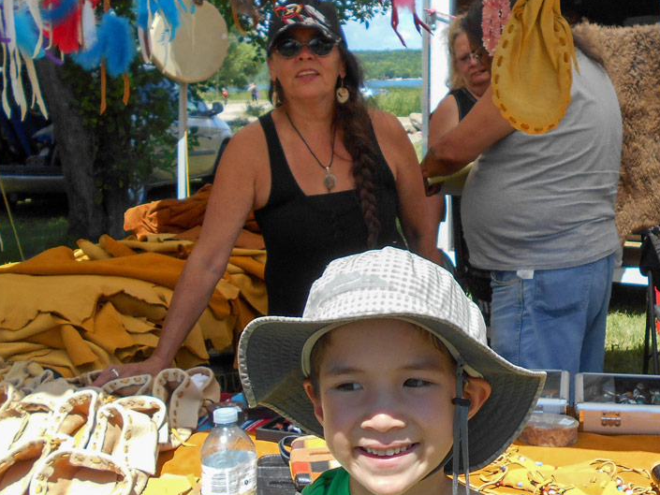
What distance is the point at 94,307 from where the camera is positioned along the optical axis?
2.46 m

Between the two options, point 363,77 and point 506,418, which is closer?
point 506,418

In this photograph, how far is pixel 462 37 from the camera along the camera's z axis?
2.37 metres

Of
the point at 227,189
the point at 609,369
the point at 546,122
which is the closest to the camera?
the point at 546,122

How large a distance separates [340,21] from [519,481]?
1272 mm

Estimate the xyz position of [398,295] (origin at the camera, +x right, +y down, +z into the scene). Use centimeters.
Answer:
(8, 5, 87)

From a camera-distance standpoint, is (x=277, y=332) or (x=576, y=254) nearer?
(x=277, y=332)

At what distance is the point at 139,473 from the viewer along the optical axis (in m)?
1.63

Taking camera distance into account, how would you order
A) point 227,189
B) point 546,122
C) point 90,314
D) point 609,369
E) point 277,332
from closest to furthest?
point 277,332
point 546,122
point 227,189
point 90,314
point 609,369

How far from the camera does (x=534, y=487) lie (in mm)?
1534

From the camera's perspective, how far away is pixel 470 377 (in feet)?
3.16

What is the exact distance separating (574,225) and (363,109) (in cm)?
67

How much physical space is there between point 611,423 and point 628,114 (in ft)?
11.0

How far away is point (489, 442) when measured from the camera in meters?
1.04

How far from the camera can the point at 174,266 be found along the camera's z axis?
2846 mm

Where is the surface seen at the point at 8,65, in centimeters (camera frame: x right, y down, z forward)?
(-114, -65, 292)

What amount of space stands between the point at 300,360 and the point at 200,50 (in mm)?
2215

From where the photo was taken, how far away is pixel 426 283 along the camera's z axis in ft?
2.95

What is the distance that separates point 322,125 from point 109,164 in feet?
17.7

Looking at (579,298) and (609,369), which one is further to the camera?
(609,369)

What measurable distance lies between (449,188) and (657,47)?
8.63 ft

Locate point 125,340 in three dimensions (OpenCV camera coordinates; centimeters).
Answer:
(-60, 27, 243)

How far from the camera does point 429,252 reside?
7.26 feet
